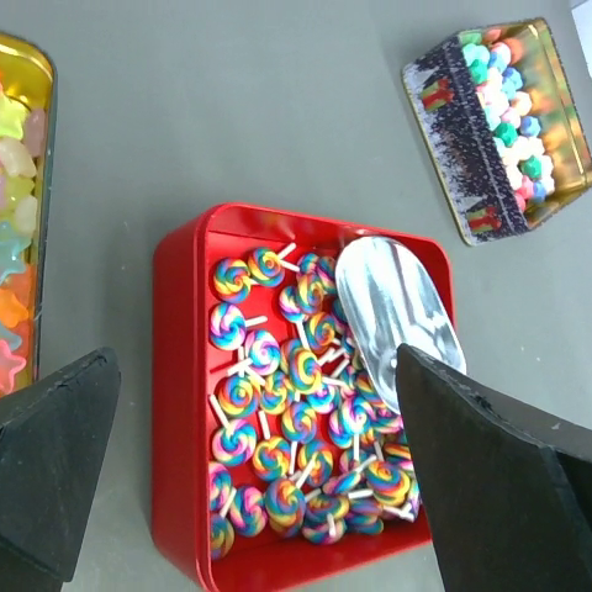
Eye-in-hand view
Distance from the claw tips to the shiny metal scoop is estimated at 17.4 centimetres.
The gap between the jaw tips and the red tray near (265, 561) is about 16.2 centimetres.
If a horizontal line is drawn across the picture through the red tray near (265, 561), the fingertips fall above it.
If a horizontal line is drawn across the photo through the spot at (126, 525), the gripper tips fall above it.
